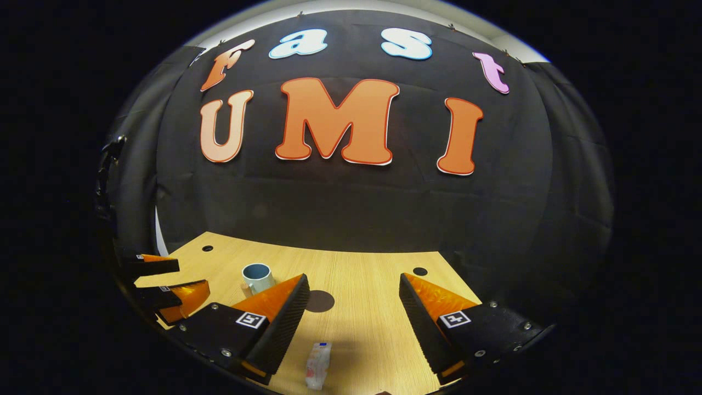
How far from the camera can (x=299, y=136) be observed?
516 millimetres

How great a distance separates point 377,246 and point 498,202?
0.570 meters

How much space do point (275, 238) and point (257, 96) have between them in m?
0.641

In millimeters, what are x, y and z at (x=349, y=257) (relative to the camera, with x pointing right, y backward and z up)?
(-10, -649, -237)

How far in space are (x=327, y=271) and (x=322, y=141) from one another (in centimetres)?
47.8

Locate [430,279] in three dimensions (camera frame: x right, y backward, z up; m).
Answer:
(0.262, -0.498, -0.292)

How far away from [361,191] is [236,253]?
56.4cm

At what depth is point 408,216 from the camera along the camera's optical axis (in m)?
0.612

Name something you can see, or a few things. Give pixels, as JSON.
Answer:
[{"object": "cup", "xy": [257, 277]}, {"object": "small toothpaste tube", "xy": [318, 365]}]

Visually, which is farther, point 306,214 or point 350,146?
point 306,214

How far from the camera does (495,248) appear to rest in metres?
0.641

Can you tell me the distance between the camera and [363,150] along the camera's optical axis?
52.4cm

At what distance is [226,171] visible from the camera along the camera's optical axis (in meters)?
0.570

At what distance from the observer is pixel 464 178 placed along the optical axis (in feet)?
1.791

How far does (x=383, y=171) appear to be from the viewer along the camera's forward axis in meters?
0.554

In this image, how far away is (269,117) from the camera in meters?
0.494

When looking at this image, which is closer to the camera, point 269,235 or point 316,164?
point 316,164
